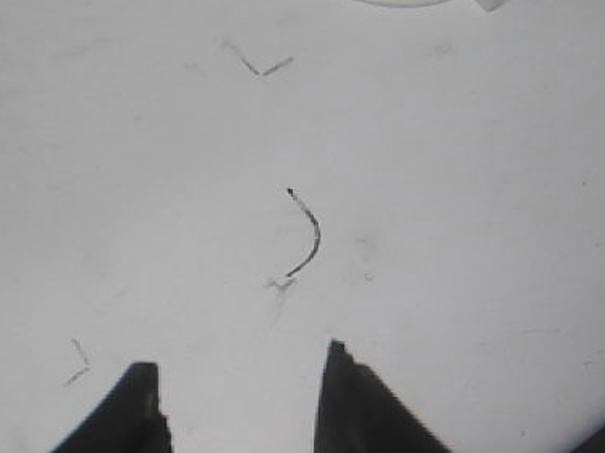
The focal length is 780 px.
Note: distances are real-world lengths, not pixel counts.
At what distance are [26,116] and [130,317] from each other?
0.372 ft

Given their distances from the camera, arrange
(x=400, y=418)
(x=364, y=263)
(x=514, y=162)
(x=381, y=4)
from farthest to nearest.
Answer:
1. (x=381, y=4)
2. (x=514, y=162)
3. (x=364, y=263)
4. (x=400, y=418)

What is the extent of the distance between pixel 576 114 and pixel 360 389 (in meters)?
0.29

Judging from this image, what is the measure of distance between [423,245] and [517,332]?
0.05 m

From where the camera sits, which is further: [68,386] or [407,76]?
[407,76]

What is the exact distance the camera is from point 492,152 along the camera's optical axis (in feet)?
1.17

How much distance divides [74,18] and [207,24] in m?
0.07

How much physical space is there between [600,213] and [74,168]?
9.07 inches

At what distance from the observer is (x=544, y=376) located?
31.4 centimetres

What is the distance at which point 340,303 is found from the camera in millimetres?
325

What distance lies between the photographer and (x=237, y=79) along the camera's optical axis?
0.37 m

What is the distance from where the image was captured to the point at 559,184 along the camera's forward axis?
1.153 feet

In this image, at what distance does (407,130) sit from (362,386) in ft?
0.85

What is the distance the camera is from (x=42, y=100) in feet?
1.19

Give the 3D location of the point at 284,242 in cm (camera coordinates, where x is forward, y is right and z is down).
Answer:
(33.6, -0.8, 0.7)

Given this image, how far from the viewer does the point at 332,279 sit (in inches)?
12.98

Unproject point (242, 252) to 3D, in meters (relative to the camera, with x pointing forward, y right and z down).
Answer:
(0.334, -0.026, 0.011)

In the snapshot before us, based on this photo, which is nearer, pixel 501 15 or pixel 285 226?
pixel 285 226

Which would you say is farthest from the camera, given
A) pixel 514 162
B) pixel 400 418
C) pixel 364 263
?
pixel 514 162

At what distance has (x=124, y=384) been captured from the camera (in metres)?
0.11

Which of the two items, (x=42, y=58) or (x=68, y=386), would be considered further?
(x=42, y=58)

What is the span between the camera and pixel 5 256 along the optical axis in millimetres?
329

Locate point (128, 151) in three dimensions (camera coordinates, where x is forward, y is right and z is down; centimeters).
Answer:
(35.3, -7.9, -3.4)
